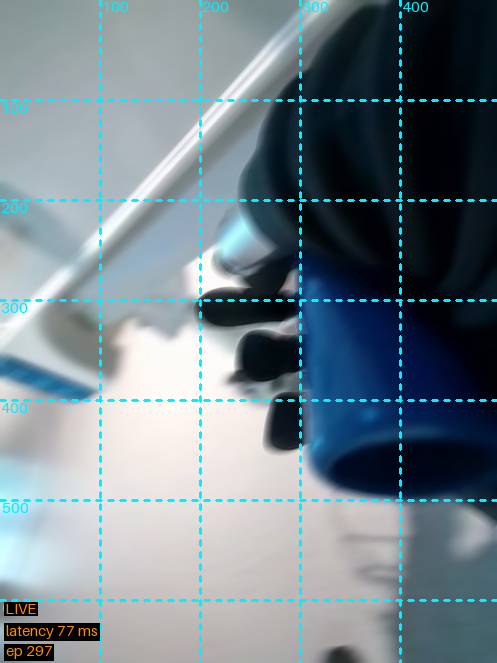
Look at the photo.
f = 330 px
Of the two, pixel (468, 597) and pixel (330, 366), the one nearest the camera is pixel (330, 366).
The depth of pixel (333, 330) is 70 millimetres.
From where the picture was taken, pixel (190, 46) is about 166 millimetres away.
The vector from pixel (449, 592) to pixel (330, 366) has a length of 536 millimetres.
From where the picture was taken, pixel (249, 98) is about 168 millimetres away.
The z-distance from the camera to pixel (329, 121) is 52 millimetres.
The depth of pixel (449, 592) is 402 millimetres.
